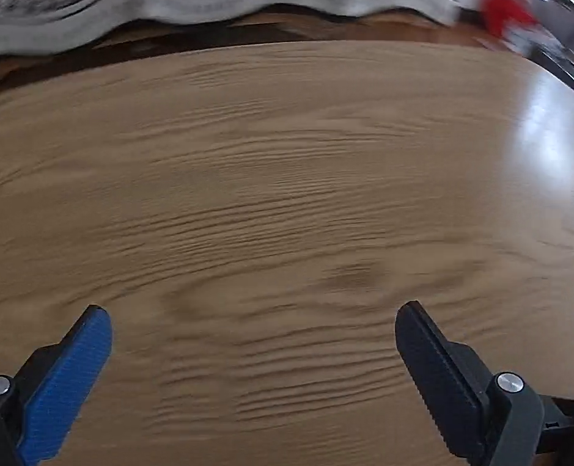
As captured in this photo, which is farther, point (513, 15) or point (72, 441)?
point (513, 15)

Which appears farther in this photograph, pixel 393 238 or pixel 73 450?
pixel 393 238

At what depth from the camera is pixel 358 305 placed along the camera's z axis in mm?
244

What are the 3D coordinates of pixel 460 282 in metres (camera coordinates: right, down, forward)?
(0.130, 0.038, 0.258)

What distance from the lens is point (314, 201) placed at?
0.979 feet

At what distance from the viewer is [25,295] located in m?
0.223

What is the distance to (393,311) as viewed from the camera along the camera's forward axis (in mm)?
242

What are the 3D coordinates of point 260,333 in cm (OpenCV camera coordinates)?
(-1.5, 6.2, 22.7)

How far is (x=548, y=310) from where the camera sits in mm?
244

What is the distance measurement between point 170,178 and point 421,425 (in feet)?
0.876

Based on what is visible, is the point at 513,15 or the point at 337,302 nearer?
the point at 337,302

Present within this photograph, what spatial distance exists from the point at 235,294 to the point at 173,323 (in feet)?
0.146

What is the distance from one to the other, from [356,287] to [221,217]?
0.113 meters

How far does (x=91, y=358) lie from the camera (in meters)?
0.092

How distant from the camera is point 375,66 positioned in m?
0.456

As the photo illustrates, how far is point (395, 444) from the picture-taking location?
18.7cm

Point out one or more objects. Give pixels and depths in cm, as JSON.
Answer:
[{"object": "oval wooden table", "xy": [249, 187], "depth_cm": 30.4}]

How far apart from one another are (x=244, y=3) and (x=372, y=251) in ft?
3.025
